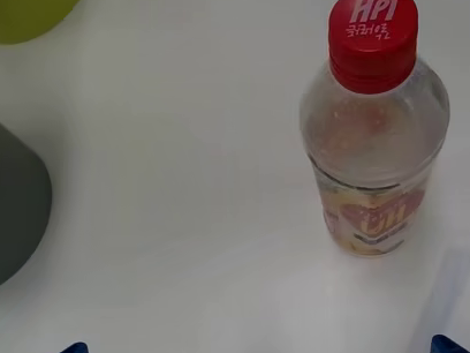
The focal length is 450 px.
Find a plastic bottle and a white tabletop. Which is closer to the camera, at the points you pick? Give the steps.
Plastic bottle: pixel (374, 156), depth ≈ 19.3 cm
White tabletop: pixel (221, 292), depth ≈ 35.3 cm
Depths: 19.3 < 35.3
Answer: plastic bottle
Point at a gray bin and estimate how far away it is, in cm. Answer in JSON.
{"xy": [13, 205], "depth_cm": 36.2}
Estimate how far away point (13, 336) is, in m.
0.383
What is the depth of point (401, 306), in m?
0.321
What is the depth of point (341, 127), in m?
0.187
